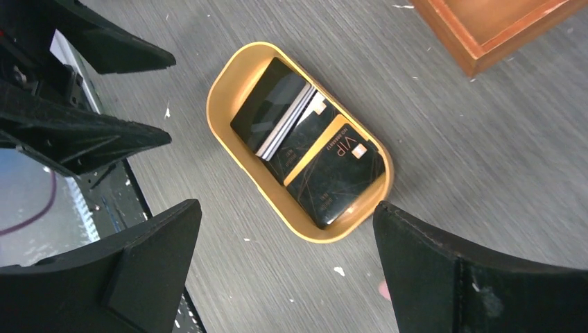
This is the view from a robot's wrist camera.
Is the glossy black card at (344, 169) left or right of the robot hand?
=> Right
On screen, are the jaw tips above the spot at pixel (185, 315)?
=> Yes
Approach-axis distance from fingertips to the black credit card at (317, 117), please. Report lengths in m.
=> Approximately 0.130 m
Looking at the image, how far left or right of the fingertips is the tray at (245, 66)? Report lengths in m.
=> Left by 0.040 m
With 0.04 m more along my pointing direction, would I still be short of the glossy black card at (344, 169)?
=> Yes
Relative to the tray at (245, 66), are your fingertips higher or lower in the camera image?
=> Lower
